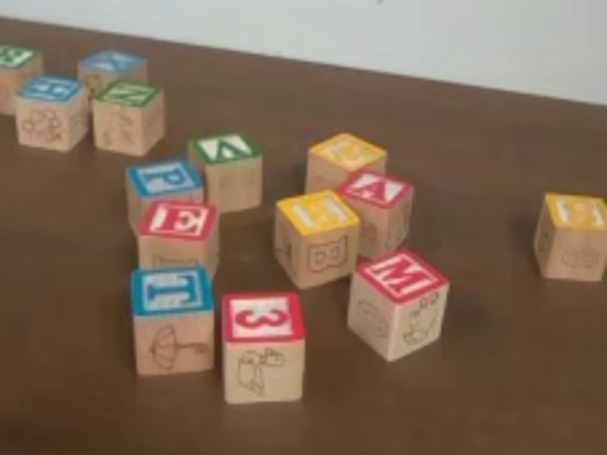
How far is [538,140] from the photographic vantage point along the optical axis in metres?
0.549

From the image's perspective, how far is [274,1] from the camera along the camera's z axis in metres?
0.616

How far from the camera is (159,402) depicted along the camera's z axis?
34.2 cm

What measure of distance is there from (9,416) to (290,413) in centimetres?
10.3

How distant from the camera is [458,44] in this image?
1.977ft

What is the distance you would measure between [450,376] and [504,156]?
0.683 feet

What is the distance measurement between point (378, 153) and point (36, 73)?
0.734ft

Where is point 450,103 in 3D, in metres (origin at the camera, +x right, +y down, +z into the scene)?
(0.102, -0.086, 0.589)

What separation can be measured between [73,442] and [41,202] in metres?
0.167

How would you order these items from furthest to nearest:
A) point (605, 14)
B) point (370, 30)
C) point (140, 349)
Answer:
point (370, 30), point (605, 14), point (140, 349)

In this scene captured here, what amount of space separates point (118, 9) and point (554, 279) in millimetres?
392

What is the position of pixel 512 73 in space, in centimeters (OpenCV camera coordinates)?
(14.9, -11.0, 60.5)

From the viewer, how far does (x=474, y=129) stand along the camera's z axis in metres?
0.559

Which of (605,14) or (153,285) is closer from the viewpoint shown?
(153,285)

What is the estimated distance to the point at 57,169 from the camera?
0.483m

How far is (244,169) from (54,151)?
0.125 metres

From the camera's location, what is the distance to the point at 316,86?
1.956 ft

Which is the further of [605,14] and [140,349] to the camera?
[605,14]

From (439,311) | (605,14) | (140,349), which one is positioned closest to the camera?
(140,349)

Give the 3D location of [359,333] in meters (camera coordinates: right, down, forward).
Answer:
(0.025, 0.045, 0.379)

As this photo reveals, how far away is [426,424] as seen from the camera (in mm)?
338

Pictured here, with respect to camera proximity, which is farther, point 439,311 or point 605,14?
point 605,14

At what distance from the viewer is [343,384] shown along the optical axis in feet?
1.162
